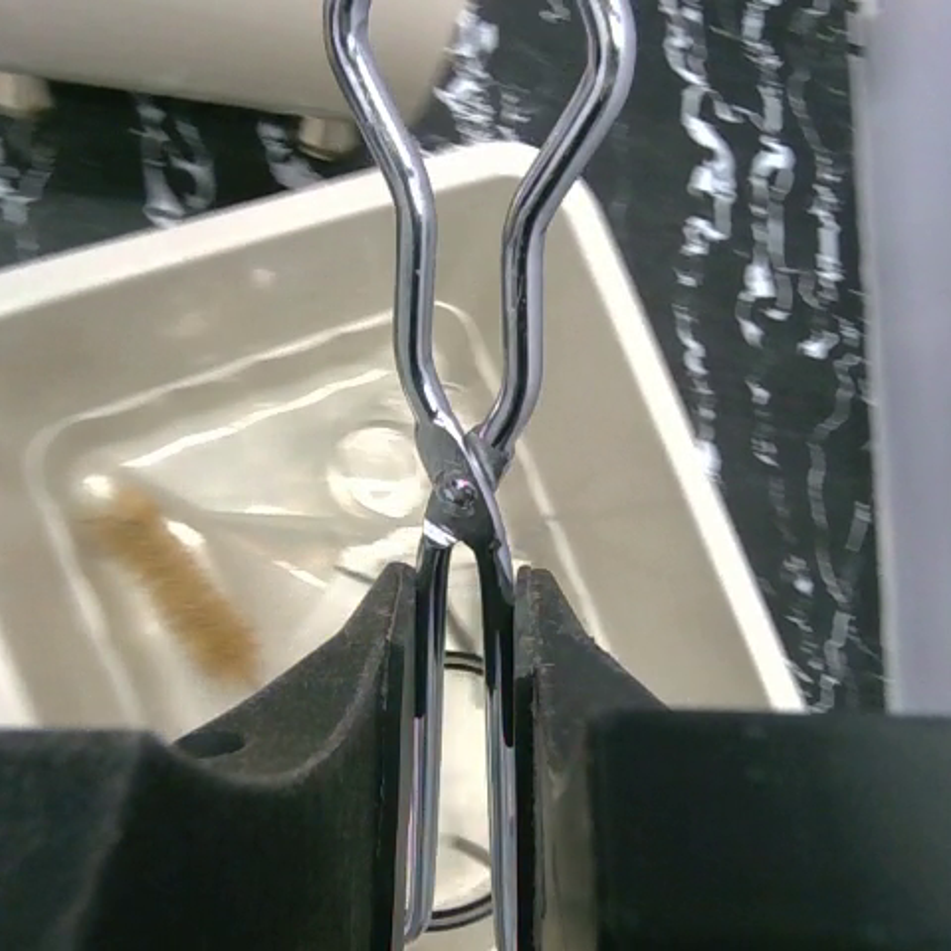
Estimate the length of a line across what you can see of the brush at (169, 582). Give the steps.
Actual span: about 2.5 cm
Edge pixels: (149, 599), (198, 559)
Span in the image = sqrt((198 - 149)^2 + (599 - 559)^2) = 63 px
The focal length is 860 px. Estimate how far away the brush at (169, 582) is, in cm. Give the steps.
Distance from the camera = focal length * actual span / span in the image = 860 * 2.5 / 63 = 34.1 cm
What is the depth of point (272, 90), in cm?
30.3
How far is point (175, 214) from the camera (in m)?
0.38
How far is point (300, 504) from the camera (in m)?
0.37
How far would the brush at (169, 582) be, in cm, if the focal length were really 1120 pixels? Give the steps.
Distance from the camera = focal length * actual span / span in the image = 1120 * 2.5 / 63 = 44.4 cm
